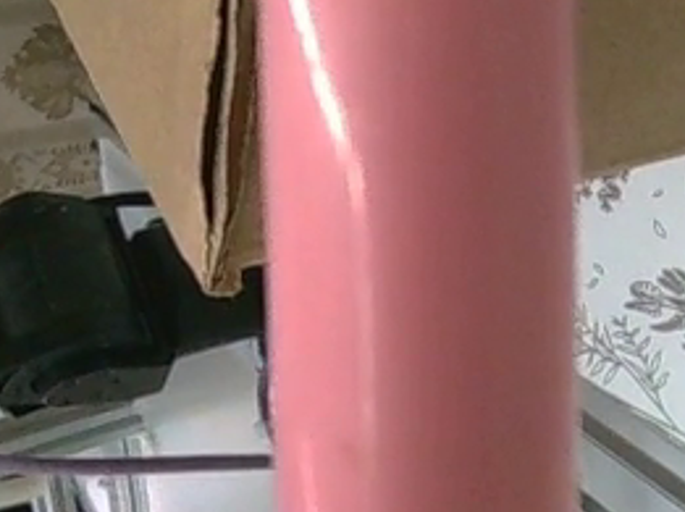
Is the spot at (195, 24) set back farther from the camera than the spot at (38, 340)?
no
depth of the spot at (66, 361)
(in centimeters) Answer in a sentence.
Relative to the camera, the spot at (66, 361) sits at a depth of 41.7 centimeters.
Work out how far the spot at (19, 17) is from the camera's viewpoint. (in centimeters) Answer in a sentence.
Judging by eye, the spot at (19, 17) is 71.9 centimeters from the camera.
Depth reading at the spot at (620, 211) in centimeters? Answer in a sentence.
In this image, the depth of the spot at (620, 211) is roughly 28.6 centimeters.
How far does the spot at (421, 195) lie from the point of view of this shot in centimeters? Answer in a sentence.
The spot at (421, 195) appears at a camera distance of 4.4 centimeters.
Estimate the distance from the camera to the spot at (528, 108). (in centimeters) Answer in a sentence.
The distance from the camera to the spot at (528, 108) is 4.5 centimeters.
